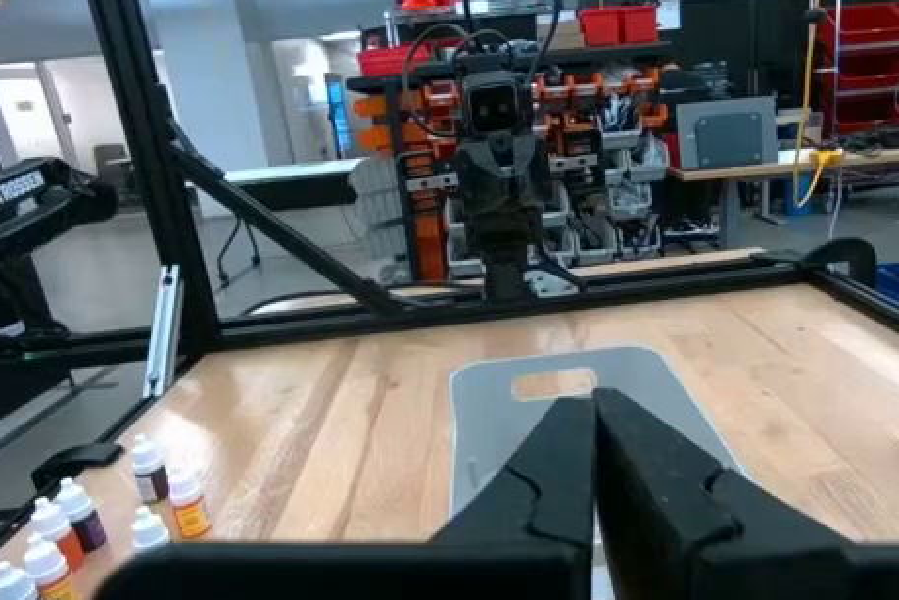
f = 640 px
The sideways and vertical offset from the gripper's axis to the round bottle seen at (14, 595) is two hundred seventy-four millimetres left and one hundred ninety-six millimetres down.
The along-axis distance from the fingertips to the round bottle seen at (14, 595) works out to one hundred fifty-three millimetres.
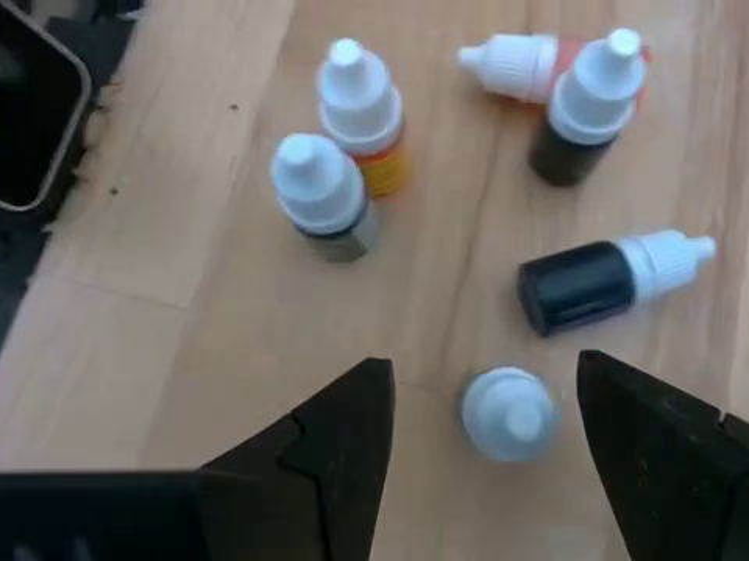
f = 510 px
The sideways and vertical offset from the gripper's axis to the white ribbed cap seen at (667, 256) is forty-three millimetres right and twenty millimetres up.
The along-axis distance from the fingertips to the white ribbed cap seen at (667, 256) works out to nineteen millimetres.
